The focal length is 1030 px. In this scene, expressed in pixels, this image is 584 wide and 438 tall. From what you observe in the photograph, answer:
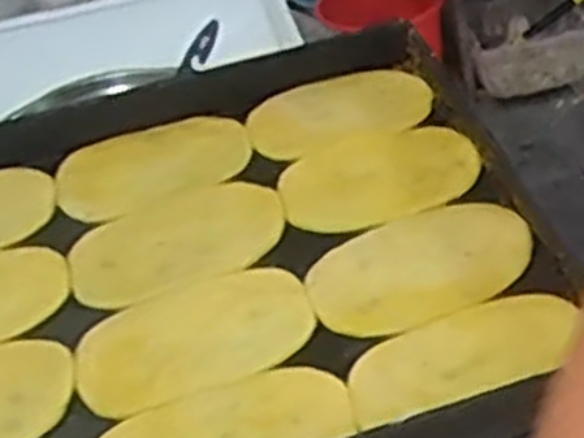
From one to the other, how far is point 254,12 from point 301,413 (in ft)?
2.212

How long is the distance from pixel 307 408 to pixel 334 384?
0.022 m

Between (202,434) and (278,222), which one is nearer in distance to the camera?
(202,434)

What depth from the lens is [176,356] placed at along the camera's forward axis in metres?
0.608

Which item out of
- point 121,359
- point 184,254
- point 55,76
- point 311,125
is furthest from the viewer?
point 55,76

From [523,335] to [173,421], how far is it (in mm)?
199

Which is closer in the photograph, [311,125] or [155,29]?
[311,125]

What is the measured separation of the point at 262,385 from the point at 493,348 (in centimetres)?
13.2

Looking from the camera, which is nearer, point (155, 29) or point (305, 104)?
point (305, 104)

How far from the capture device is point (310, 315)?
62.7cm

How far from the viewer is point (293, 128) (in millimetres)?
785

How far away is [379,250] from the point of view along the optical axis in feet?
2.168

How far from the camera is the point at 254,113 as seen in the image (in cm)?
79.5

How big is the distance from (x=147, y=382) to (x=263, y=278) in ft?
0.345

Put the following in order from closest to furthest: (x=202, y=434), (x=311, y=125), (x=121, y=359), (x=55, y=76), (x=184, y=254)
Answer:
(x=202, y=434)
(x=121, y=359)
(x=184, y=254)
(x=311, y=125)
(x=55, y=76)

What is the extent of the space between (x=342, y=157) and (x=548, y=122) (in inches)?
63.30

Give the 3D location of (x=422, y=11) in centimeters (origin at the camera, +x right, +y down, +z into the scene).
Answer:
(28.3, -45.3, 223.4)

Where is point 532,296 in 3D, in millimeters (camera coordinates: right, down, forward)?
(139, 45, 584)

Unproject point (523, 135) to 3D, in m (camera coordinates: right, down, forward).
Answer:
(0.505, -0.184, 2.213)

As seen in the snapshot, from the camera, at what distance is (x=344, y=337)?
607 millimetres

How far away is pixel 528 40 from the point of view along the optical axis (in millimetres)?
2288

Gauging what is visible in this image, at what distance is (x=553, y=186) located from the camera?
2162 mm

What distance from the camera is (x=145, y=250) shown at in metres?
0.702
